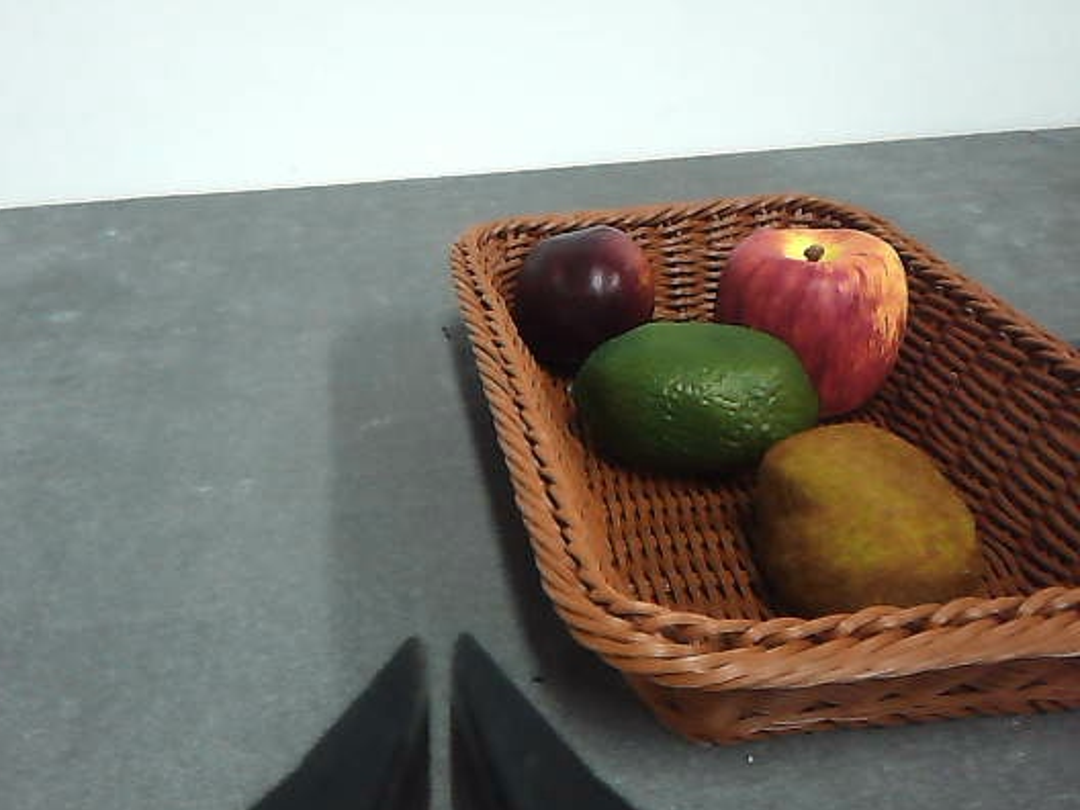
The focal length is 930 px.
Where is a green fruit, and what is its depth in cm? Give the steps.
Position in the image: (698, 395)
Edges: (573, 399), (817, 399)
Size in pixels = 817 - 573 = 244 px
Real size ≈ 8.5 cm
Depth = focal length × real size / size in pixels = 930 × 8.5 / 244 = 32.4 cm
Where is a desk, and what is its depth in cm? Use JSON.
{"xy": [99, 520], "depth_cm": 35.5}
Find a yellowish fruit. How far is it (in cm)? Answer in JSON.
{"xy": [866, 516], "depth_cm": 25.5}
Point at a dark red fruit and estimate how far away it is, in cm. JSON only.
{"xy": [583, 291], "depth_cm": 38.6}
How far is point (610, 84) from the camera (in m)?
0.693
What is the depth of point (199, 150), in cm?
68.1
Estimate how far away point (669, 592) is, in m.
0.293
